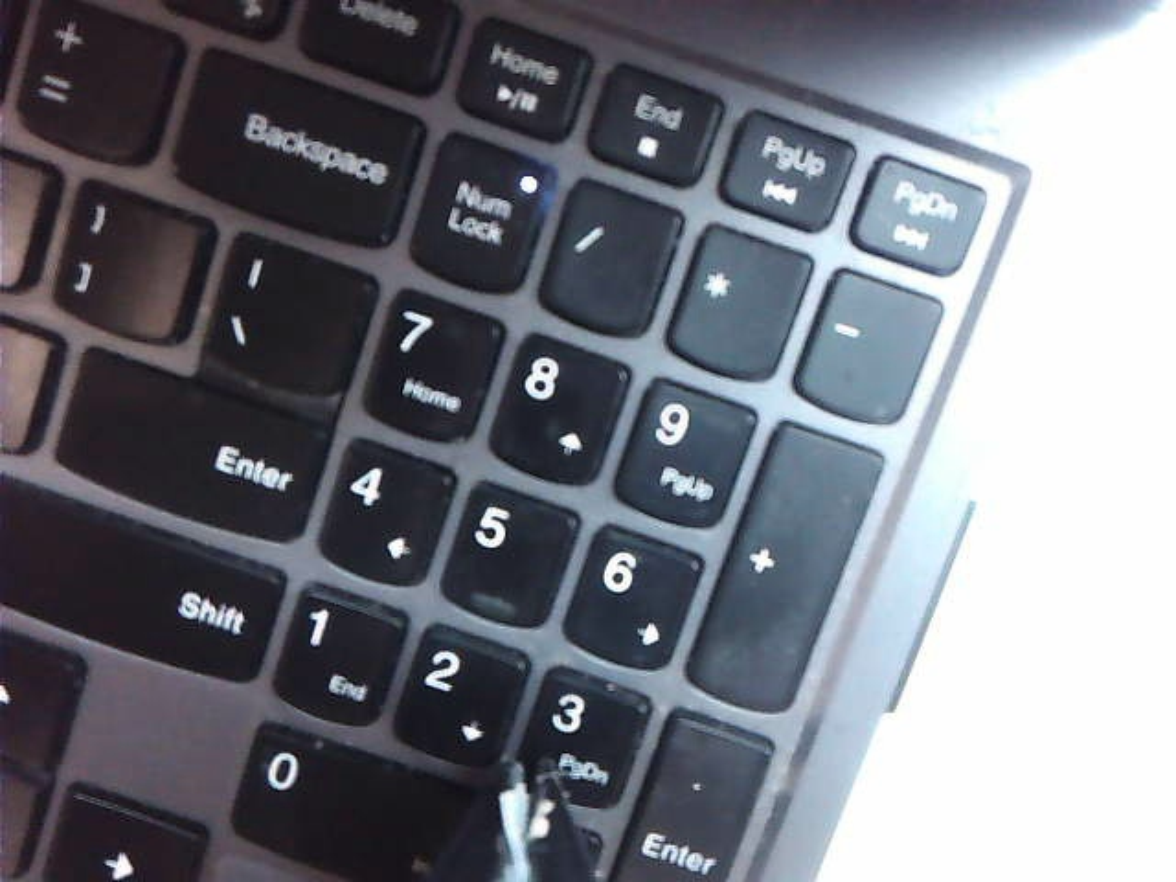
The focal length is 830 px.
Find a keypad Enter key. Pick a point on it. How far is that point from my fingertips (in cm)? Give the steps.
Where the fingertips would meet: at (520, 763), depth ≈ 9.6 cm
Keypad Enter key: at (689, 816), depth ≈ 10.4 cm
Forward = object depth - fingertip depth = 10.4 - 9.6 = 0.8 cm
Right of the fingertips ≈ 2.0 cm
Down from the fingertips ≈ 1.0 cm
Distance = sqrt(forward^2 + right^2 + down^2) = sqrt(0.8^2 + 2.0^2 + 1.0^2) = 2.4 cm
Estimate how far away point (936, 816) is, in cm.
12.4
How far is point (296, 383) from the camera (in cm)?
9.9
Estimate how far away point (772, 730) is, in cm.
10.2
